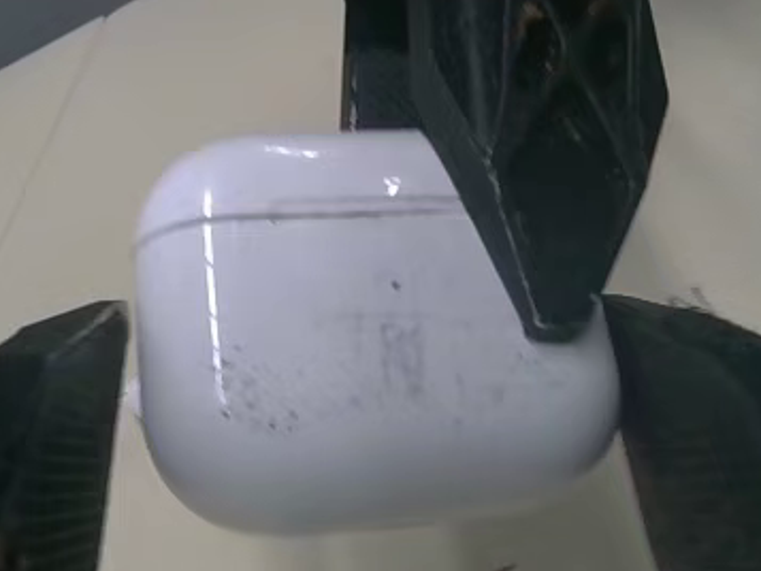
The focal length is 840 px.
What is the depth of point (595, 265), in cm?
8.5
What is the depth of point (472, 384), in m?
0.083
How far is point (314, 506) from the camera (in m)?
0.083
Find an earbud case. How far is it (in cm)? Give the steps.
Position in the image: (365, 329)
Opposite edges: (361, 135), (386, 524)
Apparent size = √((386 − 361)² + (524 − 135)²) = 390 px
True size ≈ 4.1 cm
Depth = focal length × true size ÷ apparent size = 840 × 4.1 ÷ 390 = 8.8 cm
